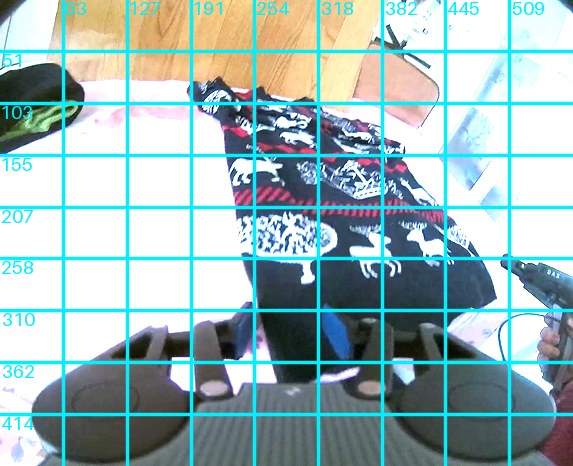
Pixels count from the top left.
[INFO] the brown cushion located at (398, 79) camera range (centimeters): 60.1
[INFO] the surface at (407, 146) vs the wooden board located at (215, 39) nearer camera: wooden board located at (215, 39)
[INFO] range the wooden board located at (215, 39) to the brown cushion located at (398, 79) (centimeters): 49.5
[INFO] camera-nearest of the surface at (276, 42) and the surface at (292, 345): surface at (292, 345)
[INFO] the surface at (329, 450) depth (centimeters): 3.9
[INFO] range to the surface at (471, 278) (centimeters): 25.2
